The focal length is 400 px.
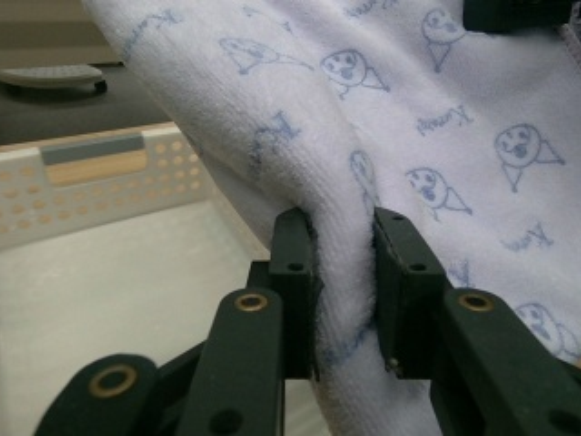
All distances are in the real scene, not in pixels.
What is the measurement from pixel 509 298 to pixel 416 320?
0.226 ft

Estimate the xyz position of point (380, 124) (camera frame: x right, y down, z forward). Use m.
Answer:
(0.035, -0.037, 0.154)

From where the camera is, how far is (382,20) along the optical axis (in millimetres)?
168

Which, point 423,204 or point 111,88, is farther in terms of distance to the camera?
point 111,88

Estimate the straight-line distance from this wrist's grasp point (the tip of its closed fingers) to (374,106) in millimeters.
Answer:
73

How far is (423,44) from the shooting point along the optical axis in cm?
16.6

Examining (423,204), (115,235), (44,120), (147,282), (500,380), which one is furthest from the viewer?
(44,120)

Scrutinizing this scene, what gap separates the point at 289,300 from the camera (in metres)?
0.076

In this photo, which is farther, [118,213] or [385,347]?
[118,213]

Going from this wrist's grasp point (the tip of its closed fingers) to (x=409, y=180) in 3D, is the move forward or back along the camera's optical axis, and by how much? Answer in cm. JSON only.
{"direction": "forward", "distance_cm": 2.9}

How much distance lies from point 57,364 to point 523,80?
318 mm

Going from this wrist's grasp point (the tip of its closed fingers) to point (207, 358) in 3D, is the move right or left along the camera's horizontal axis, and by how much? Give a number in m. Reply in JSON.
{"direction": "left", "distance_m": 0.024}

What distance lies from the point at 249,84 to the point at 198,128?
1.7 centimetres

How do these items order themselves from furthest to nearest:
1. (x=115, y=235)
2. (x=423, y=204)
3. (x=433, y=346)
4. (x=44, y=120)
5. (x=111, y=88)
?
(x=111, y=88)
(x=44, y=120)
(x=115, y=235)
(x=423, y=204)
(x=433, y=346)

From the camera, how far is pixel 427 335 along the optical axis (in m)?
0.079

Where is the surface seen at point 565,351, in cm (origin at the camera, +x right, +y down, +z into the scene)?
(8.7, 4.2, 12.2)

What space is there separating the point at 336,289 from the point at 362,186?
2.6 cm

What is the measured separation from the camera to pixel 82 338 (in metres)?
0.282

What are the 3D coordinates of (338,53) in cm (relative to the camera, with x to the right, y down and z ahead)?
(2.0, -6.9, 16.4)

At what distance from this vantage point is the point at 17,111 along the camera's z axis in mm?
1544

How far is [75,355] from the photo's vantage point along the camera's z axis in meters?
0.272

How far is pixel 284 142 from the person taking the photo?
9.3cm

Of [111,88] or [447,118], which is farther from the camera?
[111,88]

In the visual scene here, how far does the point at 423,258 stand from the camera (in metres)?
0.079

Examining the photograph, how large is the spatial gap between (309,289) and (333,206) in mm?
24

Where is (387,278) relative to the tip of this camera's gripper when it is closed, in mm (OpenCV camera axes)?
(9, 6, -29)

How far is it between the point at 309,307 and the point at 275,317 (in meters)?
0.013
